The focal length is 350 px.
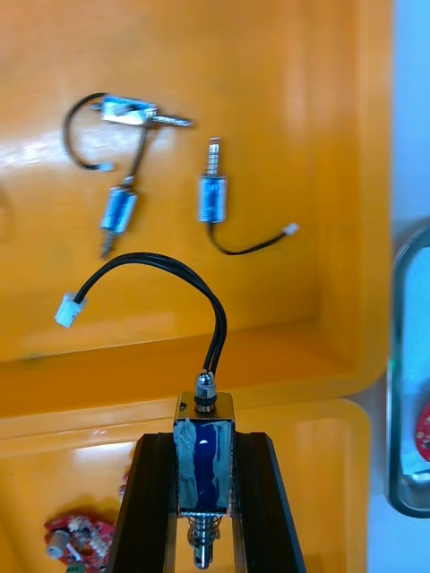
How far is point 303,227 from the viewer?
246mm

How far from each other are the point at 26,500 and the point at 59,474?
0.157 feet

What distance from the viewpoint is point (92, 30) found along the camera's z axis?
0.676ft

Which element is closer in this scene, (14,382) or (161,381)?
(161,381)

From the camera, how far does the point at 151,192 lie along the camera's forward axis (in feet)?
0.776

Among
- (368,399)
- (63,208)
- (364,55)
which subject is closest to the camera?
(364,55)

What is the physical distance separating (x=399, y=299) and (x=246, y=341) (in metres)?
0.120

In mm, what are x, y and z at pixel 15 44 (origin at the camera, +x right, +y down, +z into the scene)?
(-114, -139, 208)

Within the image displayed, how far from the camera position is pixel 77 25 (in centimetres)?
20.5

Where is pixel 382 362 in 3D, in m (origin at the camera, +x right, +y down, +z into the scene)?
(0.104, 0.050, 0.205)

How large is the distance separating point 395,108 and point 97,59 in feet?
0.620

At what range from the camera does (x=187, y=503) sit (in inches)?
3.76

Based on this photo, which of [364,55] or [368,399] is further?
[368,399]

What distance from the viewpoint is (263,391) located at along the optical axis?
0.211m

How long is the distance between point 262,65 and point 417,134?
4.39 inches

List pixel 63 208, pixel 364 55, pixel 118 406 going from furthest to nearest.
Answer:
pixel 63 208 → pixel 118 406 → pixel 364 55

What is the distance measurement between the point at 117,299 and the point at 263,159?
0.468 ft

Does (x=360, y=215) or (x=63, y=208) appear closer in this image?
(x=360, y=215)

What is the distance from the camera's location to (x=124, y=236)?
0.246 m

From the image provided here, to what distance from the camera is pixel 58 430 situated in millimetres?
219

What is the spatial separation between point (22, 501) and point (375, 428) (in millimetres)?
327

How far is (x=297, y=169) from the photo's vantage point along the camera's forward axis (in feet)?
0.765

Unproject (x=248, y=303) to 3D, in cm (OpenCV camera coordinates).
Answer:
(3.1, 1.9, 26.3)
